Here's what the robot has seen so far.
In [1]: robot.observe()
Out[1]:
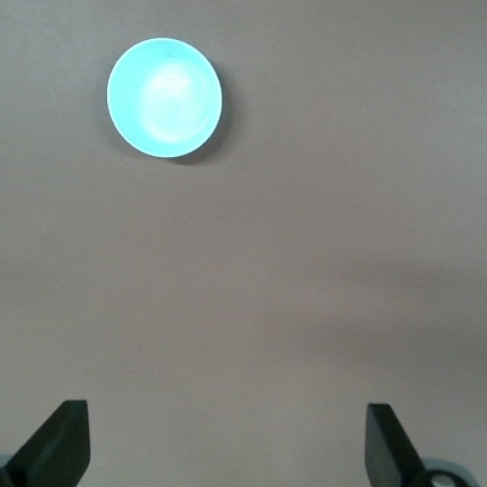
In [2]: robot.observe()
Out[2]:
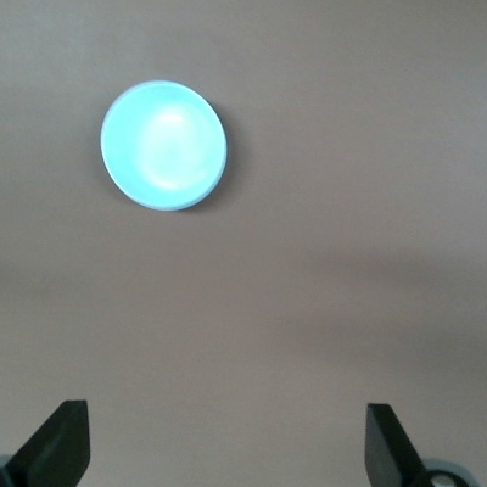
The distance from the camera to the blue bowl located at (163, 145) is 49.1 centimeters.
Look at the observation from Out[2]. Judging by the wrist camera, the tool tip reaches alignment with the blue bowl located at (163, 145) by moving up.
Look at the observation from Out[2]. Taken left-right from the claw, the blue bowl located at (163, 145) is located 9.0 centimeters to the left.
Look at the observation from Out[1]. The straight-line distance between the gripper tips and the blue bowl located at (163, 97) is 43.7 centimeters.
